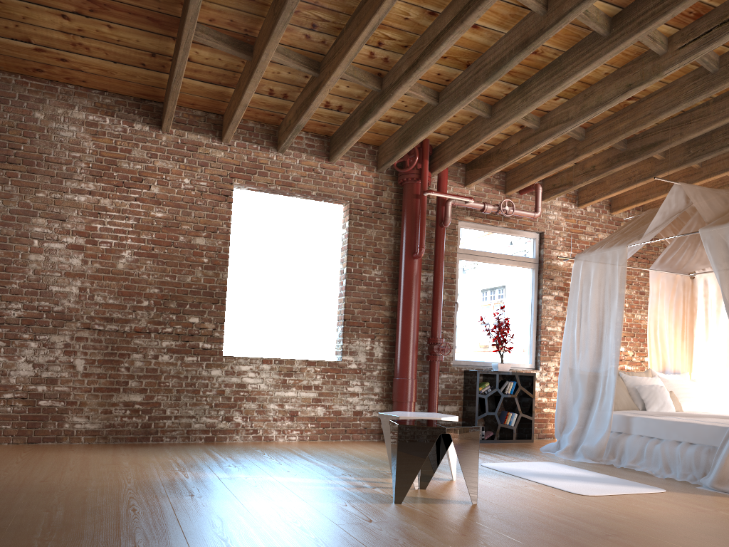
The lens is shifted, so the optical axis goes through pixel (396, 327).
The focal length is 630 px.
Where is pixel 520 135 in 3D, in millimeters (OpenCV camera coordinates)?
(1321, -2056, 6721)

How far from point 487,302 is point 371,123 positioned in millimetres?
2868

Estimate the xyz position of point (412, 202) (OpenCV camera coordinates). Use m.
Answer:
(0.18, -1.41, 7.09)

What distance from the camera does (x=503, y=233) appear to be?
804 centimetres

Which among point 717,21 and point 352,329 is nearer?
point 717,21

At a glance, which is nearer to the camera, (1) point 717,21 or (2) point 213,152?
(1) point 717,21

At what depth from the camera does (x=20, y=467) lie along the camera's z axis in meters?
4.54

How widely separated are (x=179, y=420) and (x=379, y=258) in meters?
2.78

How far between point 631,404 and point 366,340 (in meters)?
2.91

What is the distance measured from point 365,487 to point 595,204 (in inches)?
231

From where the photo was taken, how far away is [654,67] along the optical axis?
5.06 metres

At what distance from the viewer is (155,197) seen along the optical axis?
6.23 m

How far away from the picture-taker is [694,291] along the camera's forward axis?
24.6 feet

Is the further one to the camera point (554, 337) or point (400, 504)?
point (554, 337)

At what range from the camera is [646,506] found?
163 inches

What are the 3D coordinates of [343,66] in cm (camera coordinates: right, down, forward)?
(-42, -207, 498)

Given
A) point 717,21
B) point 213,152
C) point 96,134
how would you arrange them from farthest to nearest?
point 213,152 > point 96,134 > point 717,21

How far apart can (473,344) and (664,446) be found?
285 cm

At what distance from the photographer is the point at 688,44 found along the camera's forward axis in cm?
477

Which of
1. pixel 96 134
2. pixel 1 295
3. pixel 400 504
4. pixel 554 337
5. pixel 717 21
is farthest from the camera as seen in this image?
pixel 554 337

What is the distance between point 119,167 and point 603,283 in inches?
193

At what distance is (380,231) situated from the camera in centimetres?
724

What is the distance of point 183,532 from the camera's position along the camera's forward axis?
9.94 ft
